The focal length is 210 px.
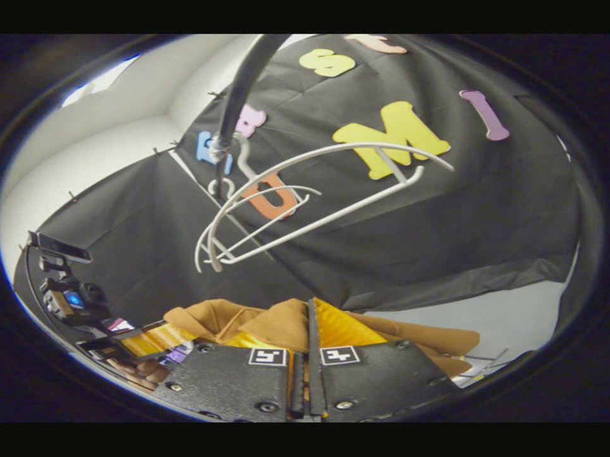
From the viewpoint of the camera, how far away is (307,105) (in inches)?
32.81

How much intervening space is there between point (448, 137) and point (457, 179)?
215 mm

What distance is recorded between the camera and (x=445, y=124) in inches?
21.87

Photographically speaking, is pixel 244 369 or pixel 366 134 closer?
pixel 244 369

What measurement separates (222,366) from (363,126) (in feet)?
3.10

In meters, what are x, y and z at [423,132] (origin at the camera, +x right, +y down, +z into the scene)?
(0.459, -0.432, 0.639)

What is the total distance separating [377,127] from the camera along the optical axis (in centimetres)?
74.1

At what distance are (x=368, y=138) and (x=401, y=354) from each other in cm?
91.5

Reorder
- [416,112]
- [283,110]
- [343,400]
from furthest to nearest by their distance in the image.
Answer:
[283,110] > [416,112] > [343,400]

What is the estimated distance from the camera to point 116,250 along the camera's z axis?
2.961 feet

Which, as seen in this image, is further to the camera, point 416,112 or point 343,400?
point 416,112

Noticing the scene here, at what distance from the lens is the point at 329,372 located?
5.9cm

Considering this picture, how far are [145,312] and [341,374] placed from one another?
144.5 cm

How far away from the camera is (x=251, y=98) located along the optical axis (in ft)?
3.08

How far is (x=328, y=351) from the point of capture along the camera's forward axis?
0.07 metres

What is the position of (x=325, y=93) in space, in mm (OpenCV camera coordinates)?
(101, -682, 743)

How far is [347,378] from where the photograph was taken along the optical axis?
0.06m
